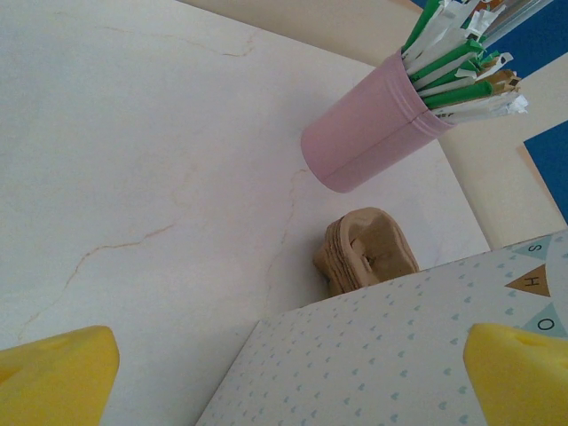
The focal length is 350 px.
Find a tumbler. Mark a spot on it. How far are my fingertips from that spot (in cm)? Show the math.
Where the fingertips would meet: at (290, 342), depth ≈ 9.4 cm
Tumbler: at (368, 133), depth ≈ 37.6 cm
Ahead = object depth - fingertip depth = 37.6 - 9.4 = 28.2 cm
Right of the fingertips ≈ 8.9 cm
Down from the fingertips ≈ -12.0 cm
Straight-line distance = √(ahead² + right² + down²) = √(28.2² + 8.9² + (-12.0)²) = 31.9 cm
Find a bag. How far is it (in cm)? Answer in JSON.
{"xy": [373, 364], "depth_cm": 15.9}
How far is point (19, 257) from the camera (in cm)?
22.3
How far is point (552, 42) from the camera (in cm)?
63.3
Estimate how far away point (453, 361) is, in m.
0.133
